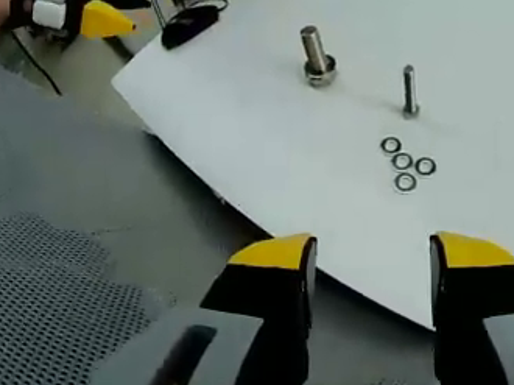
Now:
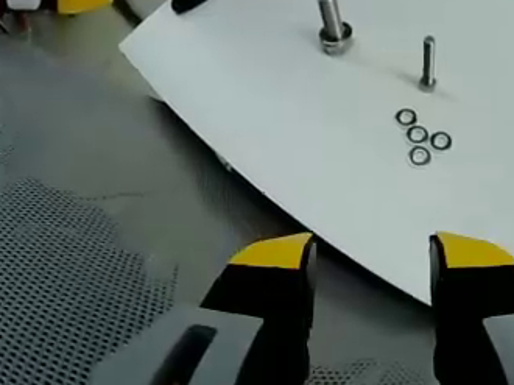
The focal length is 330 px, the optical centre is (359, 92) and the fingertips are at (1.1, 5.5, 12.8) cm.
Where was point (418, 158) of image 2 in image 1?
[404, 184]
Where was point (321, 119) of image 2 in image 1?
[308, 150]
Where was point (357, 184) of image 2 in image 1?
[346, 212]
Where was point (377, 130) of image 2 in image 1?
[362, 159]
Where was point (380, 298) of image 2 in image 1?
[375, 322]
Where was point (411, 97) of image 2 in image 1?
[395, 125]
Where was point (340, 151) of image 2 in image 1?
[328, 181]
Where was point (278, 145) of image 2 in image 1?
[268, 178]
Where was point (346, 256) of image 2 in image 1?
[340, 282]
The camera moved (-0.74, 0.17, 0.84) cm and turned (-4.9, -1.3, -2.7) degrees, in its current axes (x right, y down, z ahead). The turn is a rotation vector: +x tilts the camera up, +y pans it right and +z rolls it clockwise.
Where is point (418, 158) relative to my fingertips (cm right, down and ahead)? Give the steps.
In image 1: (404, 184)
Lens distortion: small
Corrected for the turn = (404, 184) rotated by (4.9, 1.3, 2.7) degrees = (407, 157)
Shift in x = 407 - 418 = -11 px
Pixels from centre = 407 - 359 = 48 px
Depth = (focal length * move right - pixels from centre * move ahead) / shift = (330 * (-0.74) - 48 * 0.84) / (-11) = (-244.2 - 40.32) / (-11) = -284.52 / (-11) = 25.9 cm
Right of the camera ≈ 4.7 cm
Down from the camera ≈ 5.3 cm
Offset = (right, down, depth) - fingertips = (4.7, 5.3, 25.9) - (1.1, 5.5, 12.8) = (3.6, -0.2, 13.1) cm
Would closing now pinch that exact spot? no
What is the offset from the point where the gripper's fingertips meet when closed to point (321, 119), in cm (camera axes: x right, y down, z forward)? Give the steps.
In image 1: (308, 150)
Lens distortion: small
Corrected for the turn = (308, 150) rotated by (4.9, 1.3, 2.7) degrees = (314, 119)
Shift in x = 314 - 321 = -7 px, too small to triangulate
Depth by eye ≈ 29.9 cm
Right of the camera = (x - centre x) * depth / focal length = (321 - 359) * 29.9 / 330 = -3.4 cm
Down from the camera = (y - centre y) * depth / focal length = (119 - 92) * 29.9 / 330 = 2.4 cm
Offset = (right, down, depth) - fingertips = (-3.4, 2.4, 29.9) - (1.1, 5.5, 12.8) = (-4.5, -3.1, 17.1) cm
Would closing now pinch that exact spot? no
